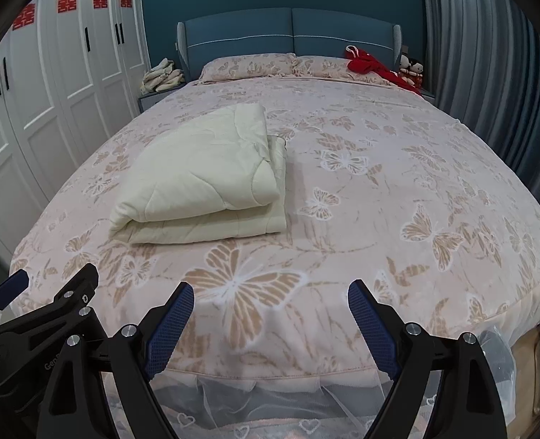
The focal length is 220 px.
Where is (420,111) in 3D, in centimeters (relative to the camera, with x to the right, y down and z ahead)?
(76.4, -55.9, 84.1)

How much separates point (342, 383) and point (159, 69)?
2.287m

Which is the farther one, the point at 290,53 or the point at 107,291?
the point at 290,53

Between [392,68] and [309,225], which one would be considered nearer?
[309,225]

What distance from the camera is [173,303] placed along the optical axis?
9.3 centimetres

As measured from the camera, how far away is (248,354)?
7.95 inches

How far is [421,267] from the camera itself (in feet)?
0.824

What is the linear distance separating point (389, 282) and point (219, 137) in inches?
12.03

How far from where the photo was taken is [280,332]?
0.709 ft

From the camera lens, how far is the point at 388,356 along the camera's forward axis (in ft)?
0.212

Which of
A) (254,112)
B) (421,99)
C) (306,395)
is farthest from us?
(421,99)

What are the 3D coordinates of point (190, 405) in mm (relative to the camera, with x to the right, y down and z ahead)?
(-85, 194, 160)

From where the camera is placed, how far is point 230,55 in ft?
4.652

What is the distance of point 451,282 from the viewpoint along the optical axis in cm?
22.5

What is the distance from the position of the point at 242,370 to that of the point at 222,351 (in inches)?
1.20

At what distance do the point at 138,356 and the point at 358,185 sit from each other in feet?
1.329

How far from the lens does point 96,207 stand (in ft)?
1.274
